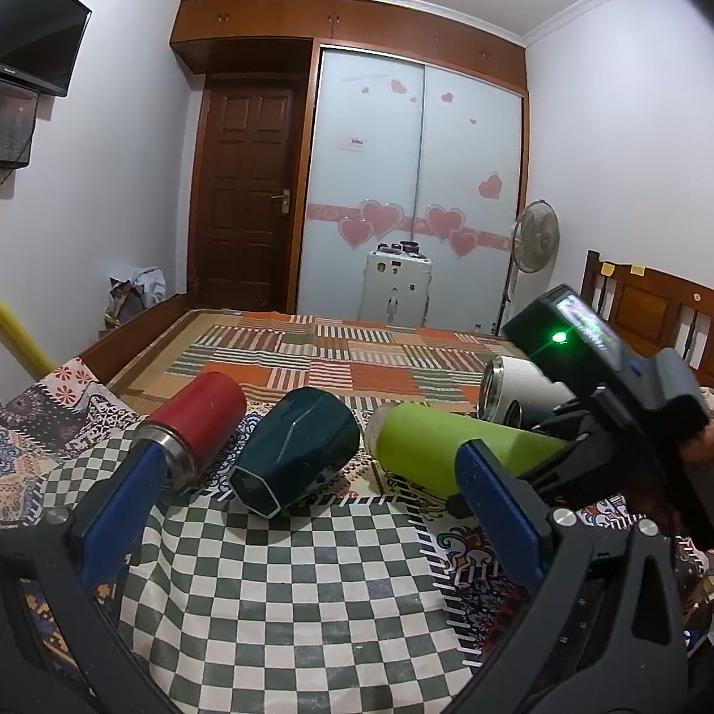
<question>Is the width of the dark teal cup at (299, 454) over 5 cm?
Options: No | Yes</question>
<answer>Yes</answer>
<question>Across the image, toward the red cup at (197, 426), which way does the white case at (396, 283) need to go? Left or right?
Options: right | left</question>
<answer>left</answer>
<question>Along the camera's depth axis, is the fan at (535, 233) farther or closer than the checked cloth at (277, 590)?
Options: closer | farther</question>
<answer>farther</answer>
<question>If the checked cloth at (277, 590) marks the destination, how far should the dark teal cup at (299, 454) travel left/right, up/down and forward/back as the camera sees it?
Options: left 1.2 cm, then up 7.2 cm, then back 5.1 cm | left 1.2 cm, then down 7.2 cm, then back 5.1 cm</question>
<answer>left 1.2 cm, then down 7.2 cm, then back 5.1 cm</answer>
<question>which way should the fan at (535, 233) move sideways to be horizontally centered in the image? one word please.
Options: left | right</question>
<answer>left</answer>
